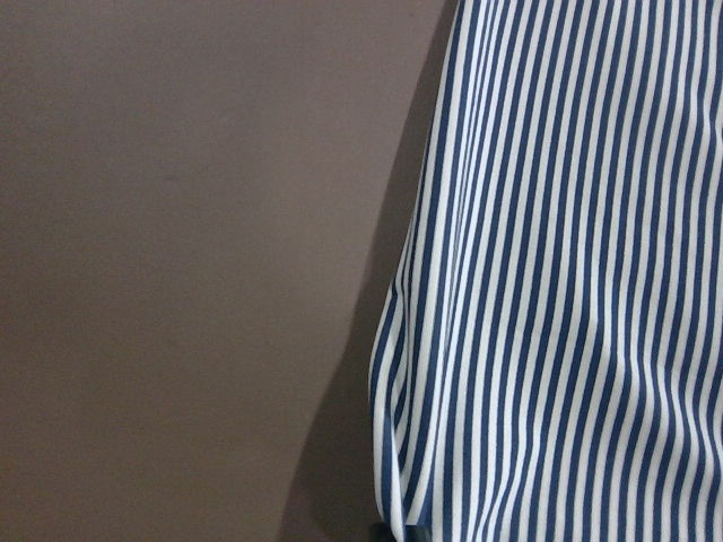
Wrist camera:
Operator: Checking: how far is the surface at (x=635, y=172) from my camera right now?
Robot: 0.228 m
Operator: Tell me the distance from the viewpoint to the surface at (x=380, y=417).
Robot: 0.187 m
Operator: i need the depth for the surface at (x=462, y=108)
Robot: 0.216 m
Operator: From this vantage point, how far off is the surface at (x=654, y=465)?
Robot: 0.207 m
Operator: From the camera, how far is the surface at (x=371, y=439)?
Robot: 0.201 m
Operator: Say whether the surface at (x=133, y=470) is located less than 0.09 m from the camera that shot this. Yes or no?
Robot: no
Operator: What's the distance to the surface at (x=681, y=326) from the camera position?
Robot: 0.218 m
